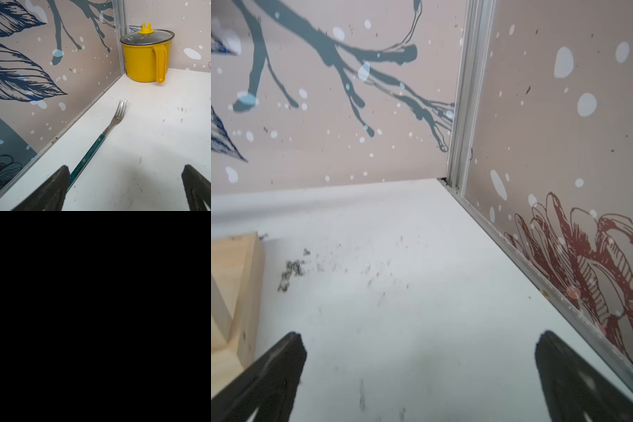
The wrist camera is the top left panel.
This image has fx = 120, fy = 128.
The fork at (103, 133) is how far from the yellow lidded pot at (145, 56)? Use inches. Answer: roughly 9.0 in
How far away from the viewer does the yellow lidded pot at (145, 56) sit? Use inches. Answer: roughly 12.7 in
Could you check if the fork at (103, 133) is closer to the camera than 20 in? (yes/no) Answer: yes
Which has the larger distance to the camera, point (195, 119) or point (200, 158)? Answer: point (195, 119)
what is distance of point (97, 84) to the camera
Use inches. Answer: roughly 18.1 in
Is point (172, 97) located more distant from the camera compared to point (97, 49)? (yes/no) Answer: no
